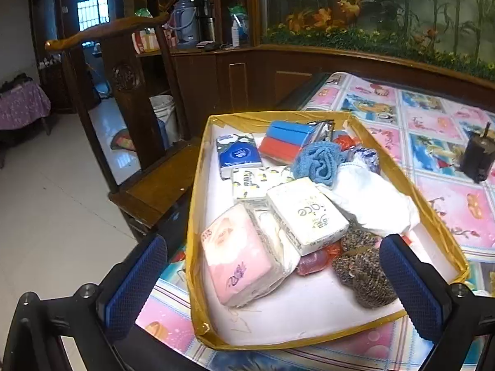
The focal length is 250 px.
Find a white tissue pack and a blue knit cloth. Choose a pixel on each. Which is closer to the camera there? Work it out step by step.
White tissue pack: at (307, 214), depth ≈ 20.3 cm
Blue knit cloth: at (317, 161), depth ≈ 24.1 cm
Comparison: 20.3 < 24.1
Closer: white tissue pack
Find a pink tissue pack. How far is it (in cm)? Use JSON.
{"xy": [236, 260], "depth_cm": 18.0}
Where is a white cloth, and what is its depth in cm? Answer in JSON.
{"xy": [373, 200], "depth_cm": 22.4}
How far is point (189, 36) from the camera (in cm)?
146.2
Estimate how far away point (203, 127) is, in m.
1.74
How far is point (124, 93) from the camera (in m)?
0.68
